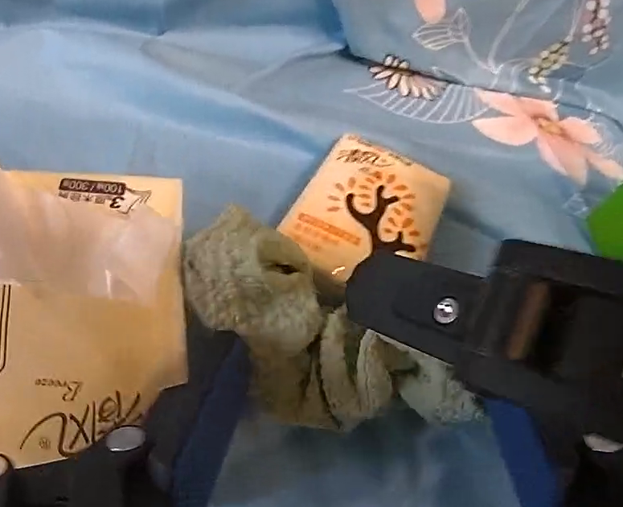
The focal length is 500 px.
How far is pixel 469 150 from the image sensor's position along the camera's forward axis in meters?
0.255

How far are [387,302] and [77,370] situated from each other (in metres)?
0.069

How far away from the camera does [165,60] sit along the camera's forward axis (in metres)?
0.223

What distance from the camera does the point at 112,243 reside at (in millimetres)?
115

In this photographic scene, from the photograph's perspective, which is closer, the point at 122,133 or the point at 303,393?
the point at 303,393

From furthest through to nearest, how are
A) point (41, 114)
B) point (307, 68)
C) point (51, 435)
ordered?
point (307, 68), point (41, 114), point (51, 435)

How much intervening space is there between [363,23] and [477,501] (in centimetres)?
23.9

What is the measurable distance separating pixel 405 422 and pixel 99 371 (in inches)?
4.09

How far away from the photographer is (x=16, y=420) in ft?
0.288

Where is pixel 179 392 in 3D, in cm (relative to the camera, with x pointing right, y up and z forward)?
(-2.6, -2.7, 9.2)

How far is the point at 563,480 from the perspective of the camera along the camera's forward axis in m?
0.065

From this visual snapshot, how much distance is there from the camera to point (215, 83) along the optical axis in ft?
0.729

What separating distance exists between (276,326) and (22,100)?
18.4 centimetres

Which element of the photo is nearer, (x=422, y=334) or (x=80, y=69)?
(x=422, y=334)

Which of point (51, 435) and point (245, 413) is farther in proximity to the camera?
point (245, 413)

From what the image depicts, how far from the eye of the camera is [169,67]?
0.718 ft

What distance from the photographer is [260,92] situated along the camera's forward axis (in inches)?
9.09

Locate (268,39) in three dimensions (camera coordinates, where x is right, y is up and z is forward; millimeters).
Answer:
(-26, 117, 255)

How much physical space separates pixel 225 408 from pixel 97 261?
4.7 cm

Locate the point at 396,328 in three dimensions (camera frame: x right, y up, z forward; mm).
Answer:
(18, -16, 101)

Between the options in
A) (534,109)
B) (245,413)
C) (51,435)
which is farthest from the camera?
(534,109)

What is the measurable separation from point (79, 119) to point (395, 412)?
0.185 metres

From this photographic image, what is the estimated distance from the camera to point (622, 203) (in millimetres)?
202
